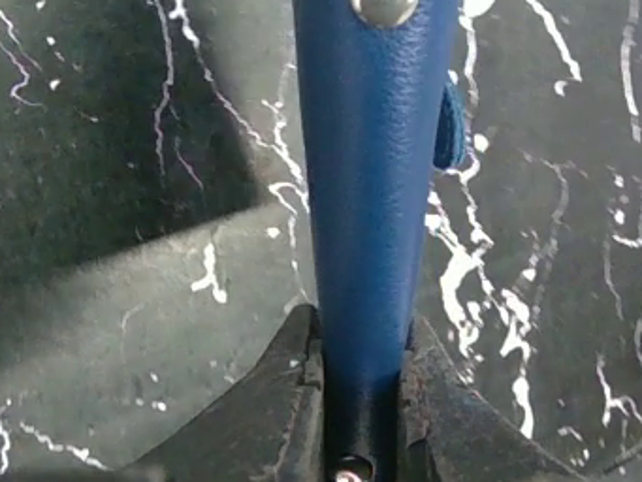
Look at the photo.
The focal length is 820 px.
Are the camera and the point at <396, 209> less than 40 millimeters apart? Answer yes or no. No
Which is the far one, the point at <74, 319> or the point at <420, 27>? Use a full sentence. Between the point at <74, 319> and the point at <420, 27>, the greater distance from the camera belongs to the point at <74, 319>.
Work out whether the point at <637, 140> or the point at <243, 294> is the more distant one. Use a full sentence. In this photo, of the point at <637, 140> and the point at <243, 294>, the more distant one is the point at <637, 140>.
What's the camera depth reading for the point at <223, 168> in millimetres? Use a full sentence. Seen from the camera, the point at <223, 168> lies at a depth of 205 millimeters.
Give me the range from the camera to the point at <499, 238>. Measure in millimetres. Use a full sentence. By my estimate, the point at <499, 238> is 257 millimeters from the camera.
